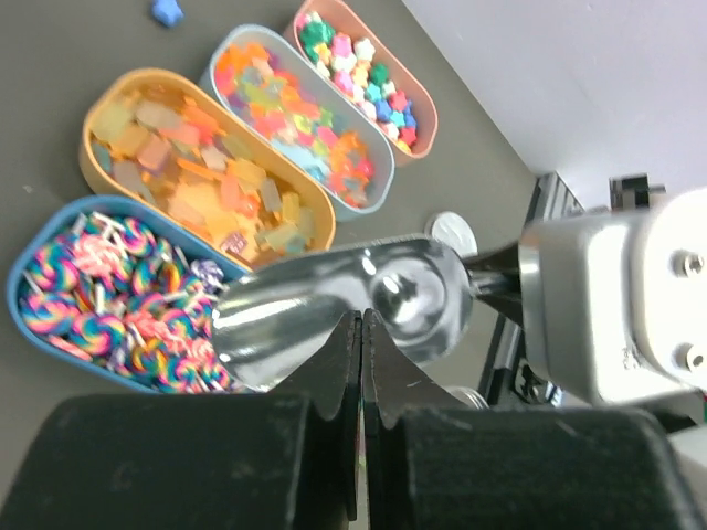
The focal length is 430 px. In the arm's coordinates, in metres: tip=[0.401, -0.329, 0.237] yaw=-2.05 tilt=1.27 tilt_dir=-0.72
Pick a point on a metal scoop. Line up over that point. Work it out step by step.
Metal scoop: pixel (276, 315)
Spot straight below the gripper: (361, 321)
Offset right in the image ≈ -0.008 m
Offset up in the image ≈ 0.011 m
Image right, in the arm's axes = (cos(yaw), sin(yaw)) = (cos(-2.05), sin(-2.05)) = (-0.461, -0.887)
Image up, in the arm's axes = (-sin(yaw), cos(yaw)) = (0.887, -0.461)
Move = offset right × image right + offset up × image up = -0.008 × (-0.461, -0.887) + 0.011 × (0.887, -0.461) = (0.013, 0.002) m
New position = tip + move = (0.401, -0.329) + (0.013, 0.002) = (0.414, -0.327) m
Length of the move = √(0.013² + 0.002²) = 0.013 m
Lined up before moving (within 0.02 m)? 0.013 < 0.02, so yes
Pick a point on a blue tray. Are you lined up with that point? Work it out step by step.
Blue tray: pixel (112, 204)
Spot straight below the gripper: (361, 321)
Offset right in the image ≈ -0.069 m
Offset up in the image ≈ 0.095 m
Image right, in the arm's axes = (cos(yaw), sin(yaw)) = (cos(-2.05), sin(-2.05)) = (-0.461, -0.887)
Image up, in the arm's axes = (-sin(yaw), cos(yaw)) = (0.887, -0.461)
Move = offset right × image right + offset up × image up = -0.069 × (-0.461, -0.887) + 0.095 × (0.887, -0.461) = (0.116, 0.017) m
New position = tip + move = (0.401, -0.329) + (0.116, 0.017) = (0.517, -0.312) m
Length of the move = √(0.116² + 0.017²) = 0.117 m
Lined up (within 0.02 m)? 0.117 ≥ 0.02, so no
